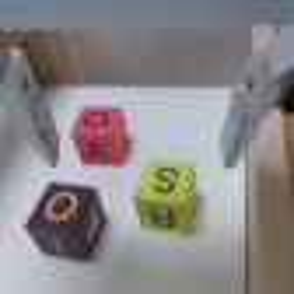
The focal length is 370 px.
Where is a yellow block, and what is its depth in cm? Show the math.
Position in the image: (162, 194)
Edges: (161, 226), (171, 163)
Size in the image = √((171 - 161)² + (226 - 163)²) = 64 px
Real size ≈ 4.1 cm
Distance from the camera = focal length · real size / size in the image = 370 · 4.1 / 64 = 23.7 cm
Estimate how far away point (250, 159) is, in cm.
24.4
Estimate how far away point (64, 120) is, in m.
0.350
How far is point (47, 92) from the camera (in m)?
0.387
